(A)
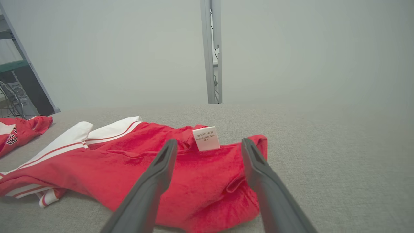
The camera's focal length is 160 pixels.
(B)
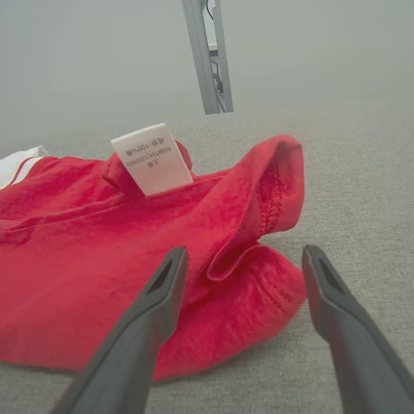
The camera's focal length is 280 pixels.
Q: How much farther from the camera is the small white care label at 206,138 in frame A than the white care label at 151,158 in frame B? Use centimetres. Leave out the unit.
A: 5
